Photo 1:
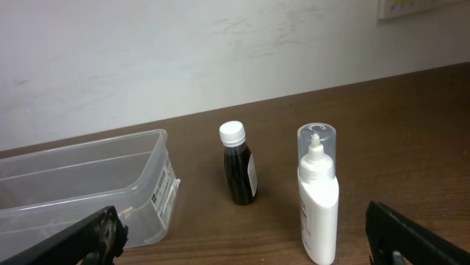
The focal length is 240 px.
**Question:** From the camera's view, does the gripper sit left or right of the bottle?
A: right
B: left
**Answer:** B

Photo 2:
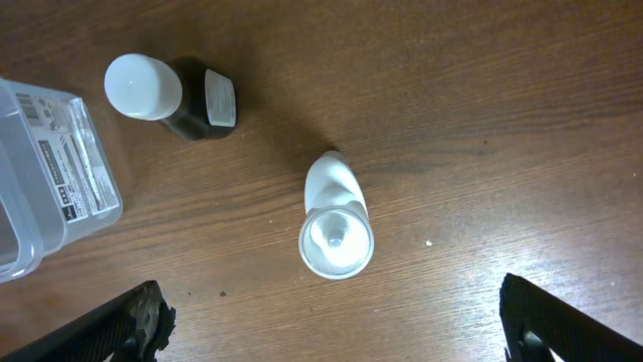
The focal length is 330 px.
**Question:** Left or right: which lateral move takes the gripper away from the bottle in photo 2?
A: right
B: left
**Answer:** A

